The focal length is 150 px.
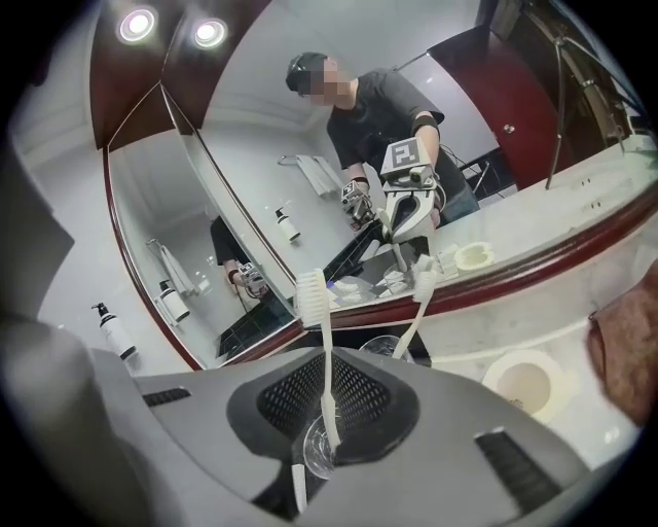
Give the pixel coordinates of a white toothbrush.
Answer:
(326, 386)

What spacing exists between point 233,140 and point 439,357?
4.266 feet

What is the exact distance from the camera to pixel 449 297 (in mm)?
142

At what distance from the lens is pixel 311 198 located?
1.017 metres

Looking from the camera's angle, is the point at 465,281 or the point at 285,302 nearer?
the point at 465,281

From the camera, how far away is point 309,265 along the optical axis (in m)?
0.811

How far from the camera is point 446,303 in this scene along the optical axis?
145 mm

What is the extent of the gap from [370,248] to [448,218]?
755 millimetres

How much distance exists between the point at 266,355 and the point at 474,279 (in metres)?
0.422

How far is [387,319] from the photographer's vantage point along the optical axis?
0.198m

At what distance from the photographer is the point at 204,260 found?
132.7 centimetres

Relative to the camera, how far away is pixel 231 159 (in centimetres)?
65.8

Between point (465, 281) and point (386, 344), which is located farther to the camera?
point (386, 344)

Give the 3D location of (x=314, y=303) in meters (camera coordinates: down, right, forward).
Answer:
(0.025, -0.012, 0.105)

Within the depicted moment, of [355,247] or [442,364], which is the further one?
[355,247]

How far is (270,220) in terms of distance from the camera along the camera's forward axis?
2.352 ft

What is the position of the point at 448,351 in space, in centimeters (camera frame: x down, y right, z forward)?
(12.2, 17.0, 17.7)

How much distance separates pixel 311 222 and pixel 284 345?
750 mm
